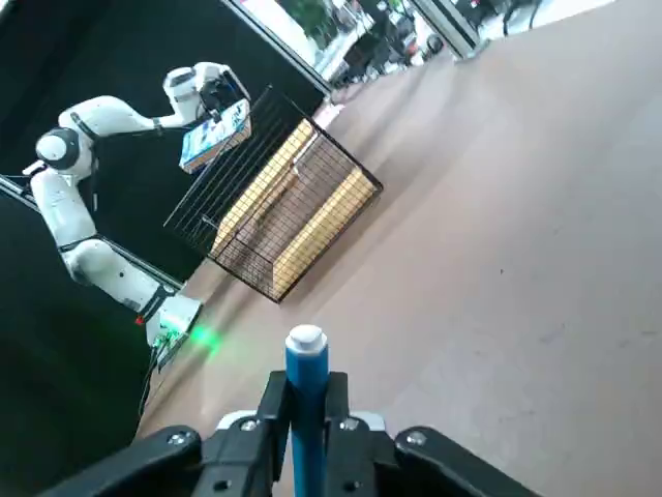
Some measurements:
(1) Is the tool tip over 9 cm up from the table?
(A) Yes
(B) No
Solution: (A)
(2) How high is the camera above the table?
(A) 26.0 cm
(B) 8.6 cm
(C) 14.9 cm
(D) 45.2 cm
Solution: (A)
